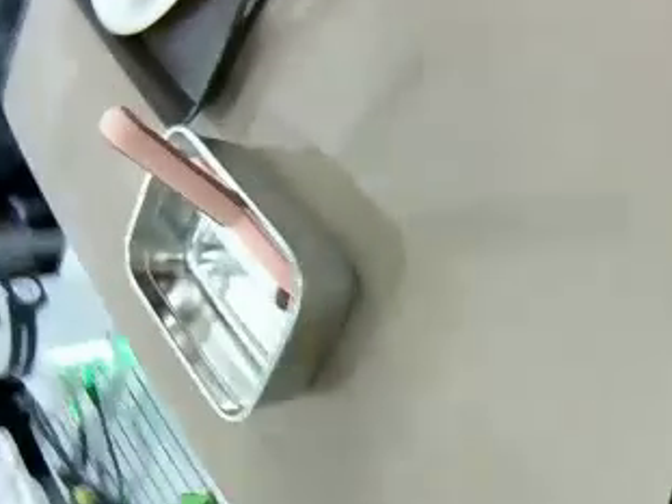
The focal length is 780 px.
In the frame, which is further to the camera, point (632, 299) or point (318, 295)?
point (318, 295)

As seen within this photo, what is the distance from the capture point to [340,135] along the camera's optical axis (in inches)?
19.12

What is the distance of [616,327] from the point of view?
13.66 inches

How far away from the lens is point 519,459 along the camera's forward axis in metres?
0.386

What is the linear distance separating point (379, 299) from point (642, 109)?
192 millimetres

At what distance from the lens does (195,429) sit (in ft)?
2.006

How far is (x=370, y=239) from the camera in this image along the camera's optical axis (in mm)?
465

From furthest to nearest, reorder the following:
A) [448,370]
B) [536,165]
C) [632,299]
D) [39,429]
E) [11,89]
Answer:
1. [39,429]
2. [11,89]
3. [448,370]
4. [536,165]
5. [632,299]

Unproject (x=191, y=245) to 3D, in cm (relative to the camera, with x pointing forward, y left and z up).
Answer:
(59.4, 11.1, 0.6)

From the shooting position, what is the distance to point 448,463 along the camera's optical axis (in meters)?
0.422

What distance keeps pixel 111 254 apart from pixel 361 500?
363mm

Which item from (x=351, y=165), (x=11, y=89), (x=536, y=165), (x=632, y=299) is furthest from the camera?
(x=11, y=89)

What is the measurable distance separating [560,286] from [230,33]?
0.301 m

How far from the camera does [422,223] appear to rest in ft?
1.427

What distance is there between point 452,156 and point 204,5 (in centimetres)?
28.6

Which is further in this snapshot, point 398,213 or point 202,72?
point 202,72

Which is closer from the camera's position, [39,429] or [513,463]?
[513,463]

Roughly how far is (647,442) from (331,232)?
236mm

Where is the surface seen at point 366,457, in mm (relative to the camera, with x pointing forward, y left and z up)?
(468, -17, -125)

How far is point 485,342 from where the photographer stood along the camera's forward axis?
0.402m

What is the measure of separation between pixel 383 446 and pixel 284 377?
2.85 inches

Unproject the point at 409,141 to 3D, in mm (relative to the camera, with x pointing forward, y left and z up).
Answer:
(442, -41, 63)

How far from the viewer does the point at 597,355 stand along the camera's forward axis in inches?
13.91
